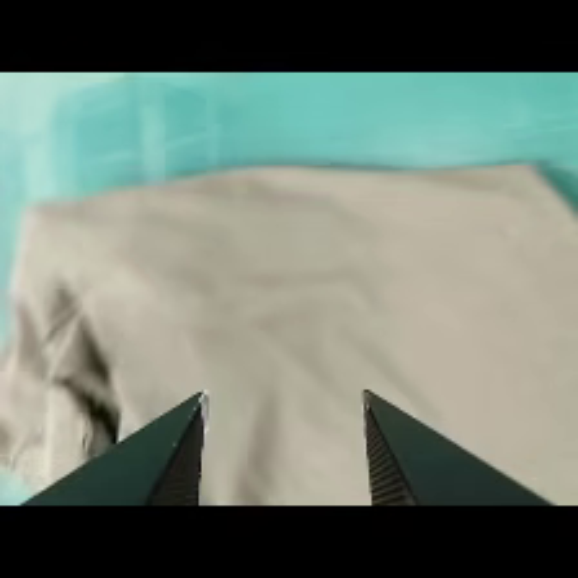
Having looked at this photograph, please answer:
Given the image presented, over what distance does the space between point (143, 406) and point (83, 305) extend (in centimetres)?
9.5

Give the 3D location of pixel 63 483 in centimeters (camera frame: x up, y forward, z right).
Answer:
(-2.9, 10.7, -3.4)

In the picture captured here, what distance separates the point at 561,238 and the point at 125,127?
0.313m

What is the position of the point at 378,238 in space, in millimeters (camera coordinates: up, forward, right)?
(48, 341, 73)

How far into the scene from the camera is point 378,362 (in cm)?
35.0

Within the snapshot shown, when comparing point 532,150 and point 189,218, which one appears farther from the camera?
point 189,218

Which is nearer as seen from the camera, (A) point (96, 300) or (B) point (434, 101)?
(B) point (434, 101)

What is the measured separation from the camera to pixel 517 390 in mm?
307

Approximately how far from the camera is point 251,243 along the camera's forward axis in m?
0.392

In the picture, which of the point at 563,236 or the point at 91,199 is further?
the point at 91,199

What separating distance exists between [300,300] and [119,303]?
0.160 metres

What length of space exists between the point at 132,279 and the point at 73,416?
0.125m

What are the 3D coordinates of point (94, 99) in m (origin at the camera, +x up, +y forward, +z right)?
(0.175, 0.466, -0.123)

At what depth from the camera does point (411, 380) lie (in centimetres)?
34.0

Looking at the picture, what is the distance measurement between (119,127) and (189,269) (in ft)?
0.422

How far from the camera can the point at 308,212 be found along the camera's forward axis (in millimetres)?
364

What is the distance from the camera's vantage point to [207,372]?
0.427m

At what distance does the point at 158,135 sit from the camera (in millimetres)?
430

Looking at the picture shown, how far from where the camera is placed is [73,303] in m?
0.479

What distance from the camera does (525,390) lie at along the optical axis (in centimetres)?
30.5

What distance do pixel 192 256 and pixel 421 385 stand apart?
0.592 feet
